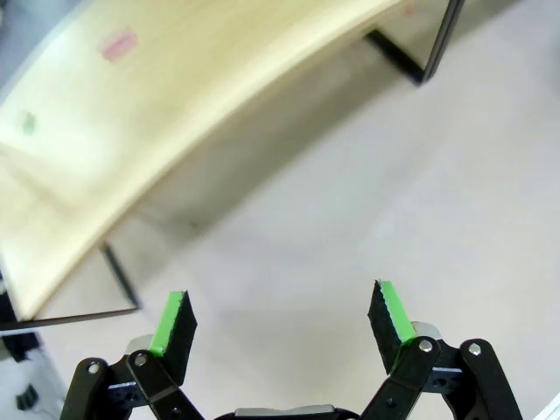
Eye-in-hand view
Is the spot at (515, 101) less than 21 centimeters from the camera? Reply YES or NO.
=> NO
Depth reading at the spot at (493, 286)? (Unit: centimetres) Use a full sentence.
=> In camera coordinates, the spot at (493, 286) has a depth of 26.8 centimeters.
What depth would a depth sensor at the camera report for the spot at (469, 178)? (Unit: centimetres) Use a full sentence.
=> The spot at (469, 178) appears at a camera distance of 28.7 centimeters.
From the camera's point of view, is the spot at (451, 115) more than 10 centimeters away? Reply YES or NO.
=> YES
If I'm looking through this camera, how far away is the spot at (222, 171)? (Unit: centimetres) Use a full sentence.
=> In this image, the depth of the spot at (222, 171) is roughly 33.1 centimeters.
Kindly provide the distance between the spot at (192, 233) and the spot at (313, 268). (Unit: centimetres) Use a full sentence.
=> The estimated distance from the spot at (313, 268) to the spot at (192, 233) is 13.2 centimeters.
Estimate depth: the spot at (313, 268). (Unit: centimetres) Use a full sentence.
=> The depth of the spot at (313, 268) is 30.3 centimeters.
